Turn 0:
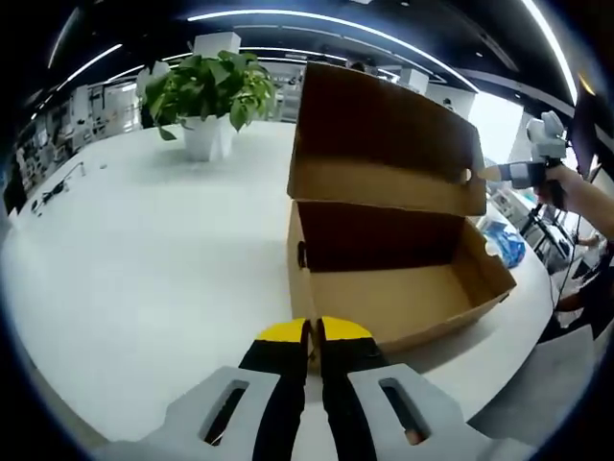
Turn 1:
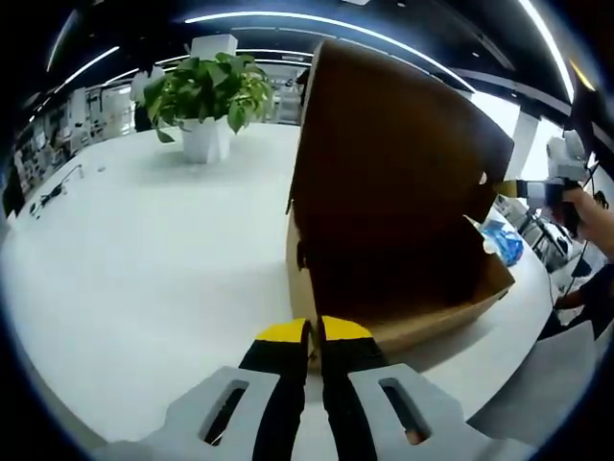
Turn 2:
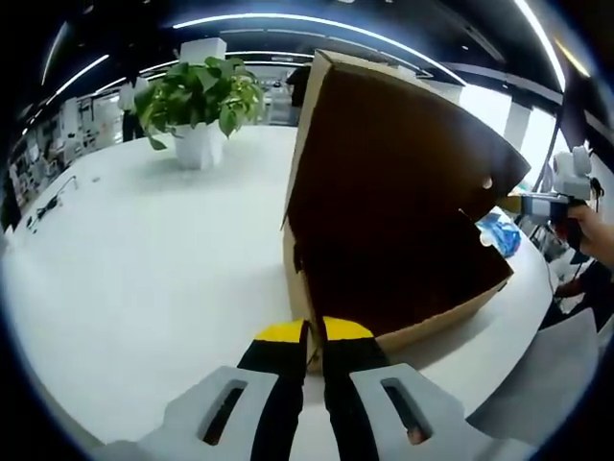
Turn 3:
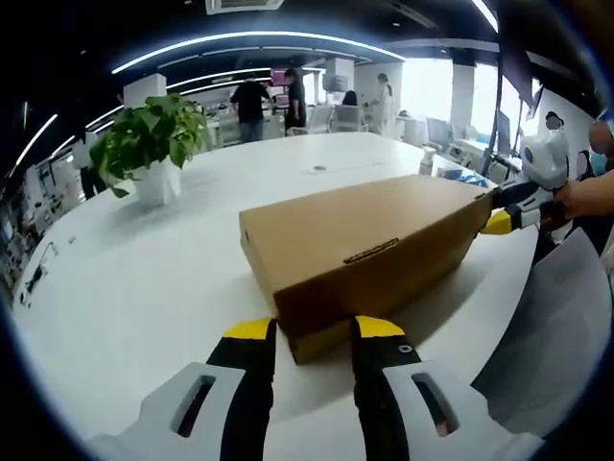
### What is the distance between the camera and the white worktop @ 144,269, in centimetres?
25.4

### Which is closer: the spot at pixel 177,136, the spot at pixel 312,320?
spot at pixel 312,320

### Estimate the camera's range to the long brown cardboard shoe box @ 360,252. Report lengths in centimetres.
11.0

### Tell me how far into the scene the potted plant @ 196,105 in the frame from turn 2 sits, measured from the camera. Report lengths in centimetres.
32.2

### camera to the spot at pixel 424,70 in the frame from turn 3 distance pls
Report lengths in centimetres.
339.4

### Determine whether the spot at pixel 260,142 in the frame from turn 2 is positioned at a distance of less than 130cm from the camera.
yes

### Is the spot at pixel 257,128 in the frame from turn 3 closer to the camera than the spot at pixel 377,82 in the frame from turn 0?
no

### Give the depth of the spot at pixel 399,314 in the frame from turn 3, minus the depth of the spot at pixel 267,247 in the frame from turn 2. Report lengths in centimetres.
-7.8

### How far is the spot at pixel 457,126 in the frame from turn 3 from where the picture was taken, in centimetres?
267.7

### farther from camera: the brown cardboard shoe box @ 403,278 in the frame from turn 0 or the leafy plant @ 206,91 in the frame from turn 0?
leafy plant

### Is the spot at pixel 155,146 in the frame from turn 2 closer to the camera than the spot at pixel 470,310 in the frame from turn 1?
no

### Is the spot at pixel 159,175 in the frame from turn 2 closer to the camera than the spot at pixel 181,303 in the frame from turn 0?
no

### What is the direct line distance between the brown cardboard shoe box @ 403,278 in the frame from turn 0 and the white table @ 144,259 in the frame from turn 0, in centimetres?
37.2

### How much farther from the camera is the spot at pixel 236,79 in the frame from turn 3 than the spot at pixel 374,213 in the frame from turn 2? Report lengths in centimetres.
428.3

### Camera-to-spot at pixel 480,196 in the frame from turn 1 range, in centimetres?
23.1

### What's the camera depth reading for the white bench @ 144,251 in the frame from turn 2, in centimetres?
23.1

